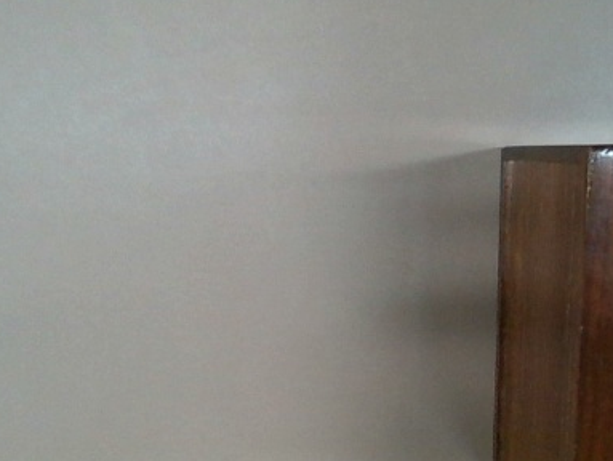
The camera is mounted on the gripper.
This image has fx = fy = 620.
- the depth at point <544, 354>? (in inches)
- It's about 17.8in away.
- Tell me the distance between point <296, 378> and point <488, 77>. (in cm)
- My estimate is 34.0cm.
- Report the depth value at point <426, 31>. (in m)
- The depth is 0.566m.
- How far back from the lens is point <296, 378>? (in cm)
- About 61.2cm from the camera.
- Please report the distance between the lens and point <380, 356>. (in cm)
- 60.5cm from the camera.
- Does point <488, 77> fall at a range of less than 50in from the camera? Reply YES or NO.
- YES
